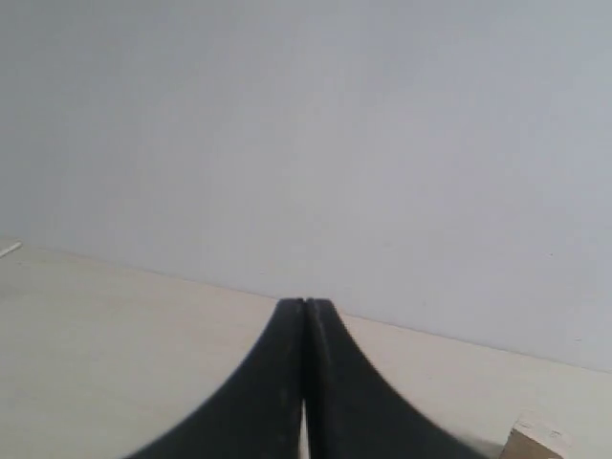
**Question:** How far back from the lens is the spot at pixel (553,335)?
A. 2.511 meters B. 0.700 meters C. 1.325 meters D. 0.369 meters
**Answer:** B. 0.700 meters

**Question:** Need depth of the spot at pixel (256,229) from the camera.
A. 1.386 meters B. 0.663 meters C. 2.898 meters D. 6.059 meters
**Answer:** B. 0.663 meters

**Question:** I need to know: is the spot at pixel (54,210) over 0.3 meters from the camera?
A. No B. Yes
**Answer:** B. Yes

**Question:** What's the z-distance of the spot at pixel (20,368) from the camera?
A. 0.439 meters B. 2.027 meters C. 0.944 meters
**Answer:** A. 0.439 meters

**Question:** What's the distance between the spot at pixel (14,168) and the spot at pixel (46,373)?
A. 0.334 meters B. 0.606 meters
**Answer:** A. 0.334 meters

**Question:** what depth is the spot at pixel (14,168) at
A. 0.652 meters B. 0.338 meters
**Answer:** A. 0.652 meters

